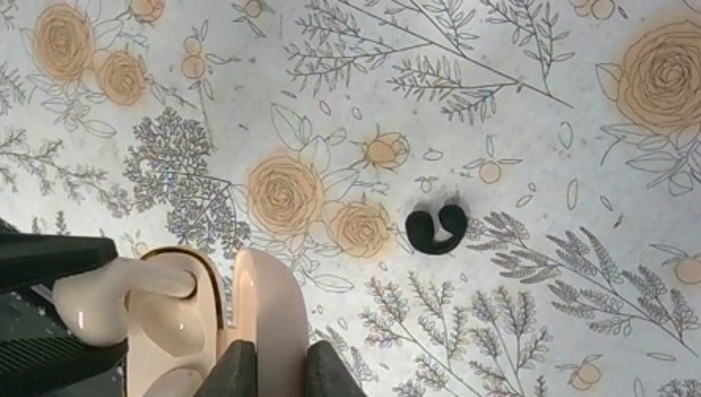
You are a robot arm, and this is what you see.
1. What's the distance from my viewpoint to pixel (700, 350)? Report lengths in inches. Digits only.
11.5
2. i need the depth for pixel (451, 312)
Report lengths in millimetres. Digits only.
320
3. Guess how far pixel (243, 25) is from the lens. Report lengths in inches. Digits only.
12.9
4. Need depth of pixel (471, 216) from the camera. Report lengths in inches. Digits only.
12.2
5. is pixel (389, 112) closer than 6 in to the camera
nope
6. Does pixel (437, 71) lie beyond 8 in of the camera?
yep
